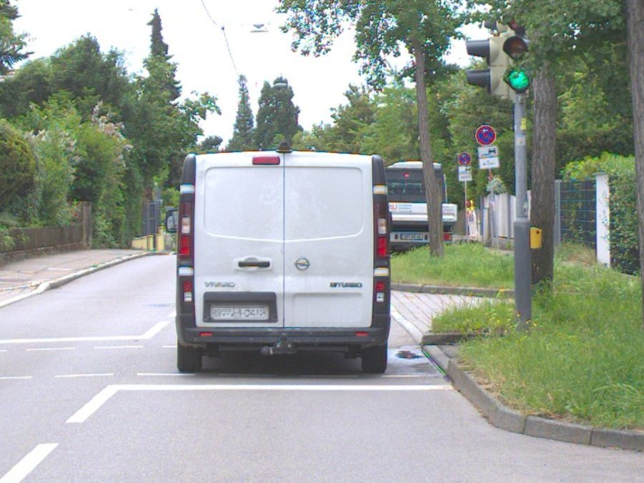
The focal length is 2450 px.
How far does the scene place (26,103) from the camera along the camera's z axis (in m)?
71.7

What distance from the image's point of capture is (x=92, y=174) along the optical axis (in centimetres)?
6613

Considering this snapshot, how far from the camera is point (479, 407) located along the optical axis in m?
17.6

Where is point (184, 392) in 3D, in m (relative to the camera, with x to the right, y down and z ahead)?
(-1.08, 1.18, 19.29)

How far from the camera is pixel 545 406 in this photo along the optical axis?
51.8 feet

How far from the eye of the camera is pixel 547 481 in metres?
13.1

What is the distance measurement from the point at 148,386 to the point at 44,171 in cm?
3881

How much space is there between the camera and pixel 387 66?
44.0m

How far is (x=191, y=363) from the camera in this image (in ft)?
75.4

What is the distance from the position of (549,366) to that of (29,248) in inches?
1449

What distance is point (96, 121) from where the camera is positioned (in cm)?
7433

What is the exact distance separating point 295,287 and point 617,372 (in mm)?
5046

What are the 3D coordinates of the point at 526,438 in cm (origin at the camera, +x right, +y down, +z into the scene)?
(127, 121, 1518)

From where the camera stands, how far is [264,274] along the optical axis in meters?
20.2

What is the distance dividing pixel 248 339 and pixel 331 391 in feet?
3.63

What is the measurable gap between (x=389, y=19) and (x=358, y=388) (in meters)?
23.0

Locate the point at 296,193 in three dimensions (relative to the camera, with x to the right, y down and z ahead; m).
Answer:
(-0.21, -0.39, 20.29)
